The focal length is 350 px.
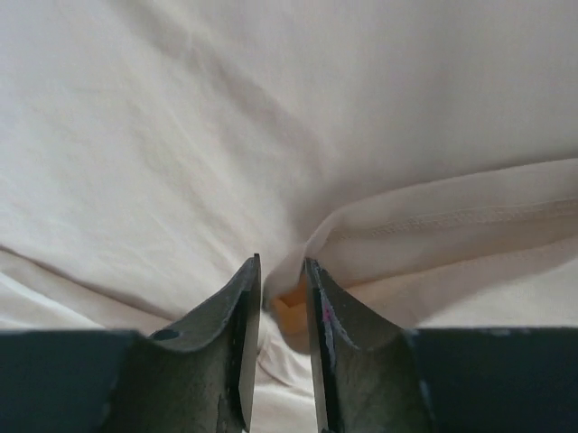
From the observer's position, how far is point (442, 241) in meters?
0.15

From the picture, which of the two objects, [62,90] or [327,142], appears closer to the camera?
[327,142]

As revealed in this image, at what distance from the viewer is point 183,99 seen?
0.17 metres

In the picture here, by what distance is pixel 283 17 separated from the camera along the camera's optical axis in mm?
137

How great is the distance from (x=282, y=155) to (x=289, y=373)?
4.94 inches

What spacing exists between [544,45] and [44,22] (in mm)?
221

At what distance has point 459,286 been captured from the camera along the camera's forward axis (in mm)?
146

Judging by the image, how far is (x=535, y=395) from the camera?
0.03 m

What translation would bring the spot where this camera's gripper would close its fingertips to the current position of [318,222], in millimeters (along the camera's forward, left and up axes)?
(18, -17, 18)

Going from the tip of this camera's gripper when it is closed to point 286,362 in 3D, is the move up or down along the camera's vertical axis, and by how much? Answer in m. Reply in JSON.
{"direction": "down", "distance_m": 0.061}

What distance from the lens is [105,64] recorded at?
0.17 m

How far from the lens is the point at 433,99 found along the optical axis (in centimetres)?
13.0

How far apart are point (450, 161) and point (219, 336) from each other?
111mm

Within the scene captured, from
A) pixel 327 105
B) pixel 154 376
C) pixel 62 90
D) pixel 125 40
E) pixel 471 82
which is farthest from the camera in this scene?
pixel 62 90

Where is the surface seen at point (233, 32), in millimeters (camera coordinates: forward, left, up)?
(146, 22, 77)

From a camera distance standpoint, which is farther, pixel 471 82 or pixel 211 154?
pixel 211 154

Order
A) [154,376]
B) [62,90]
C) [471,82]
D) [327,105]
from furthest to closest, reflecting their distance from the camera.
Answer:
[62,90]
[327,105]
[471,82]
[154,376]

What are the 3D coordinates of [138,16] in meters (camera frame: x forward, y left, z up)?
(0.158, 0.067, 0.091)

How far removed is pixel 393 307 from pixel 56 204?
0.22 meters

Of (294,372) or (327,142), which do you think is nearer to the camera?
(327,142)

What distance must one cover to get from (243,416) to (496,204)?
0.376 ft

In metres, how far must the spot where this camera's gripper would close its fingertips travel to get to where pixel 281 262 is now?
0.03

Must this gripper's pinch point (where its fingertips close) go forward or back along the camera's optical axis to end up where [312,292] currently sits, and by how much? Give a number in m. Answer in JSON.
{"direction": "back", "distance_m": 0.025}

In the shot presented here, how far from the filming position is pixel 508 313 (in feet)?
0.49

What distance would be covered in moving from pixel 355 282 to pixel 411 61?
0.10 m

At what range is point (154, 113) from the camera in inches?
6.91

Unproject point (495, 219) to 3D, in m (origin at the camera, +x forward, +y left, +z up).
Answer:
(0.135, -0.080, -0.001)
